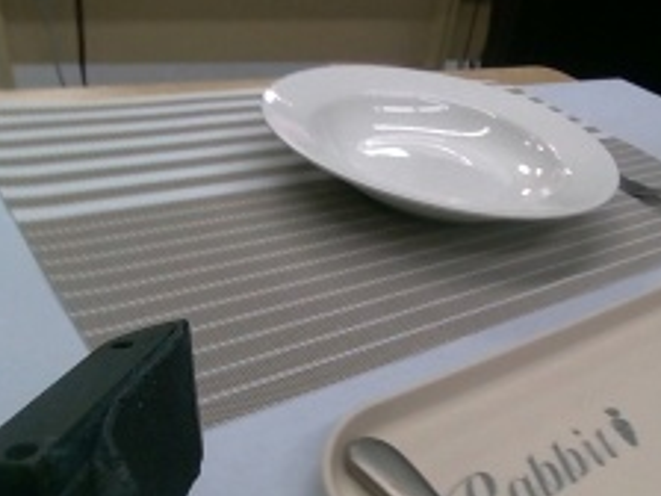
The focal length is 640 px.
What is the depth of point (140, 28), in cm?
140.2
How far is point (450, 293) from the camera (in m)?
0.308
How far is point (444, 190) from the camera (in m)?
0.382
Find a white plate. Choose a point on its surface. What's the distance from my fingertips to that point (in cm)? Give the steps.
Where the fingertips would meet: pixel (461, 354), depth ≈ 11.2 cm
White plate: pixel (444, 143), depth ≈ 43.8 cm
Forward = object depth − fingertip depth = 43.8 − 11.2 = 32.6 cm
Right of the fingertips ≈ 1.7 cm
Down from the fingertips ≈ -13.9 cm
Distance = √(forward² + right² + down²) = √(32.6² + 1.7² + (-13.9)²) = 35.5 cm
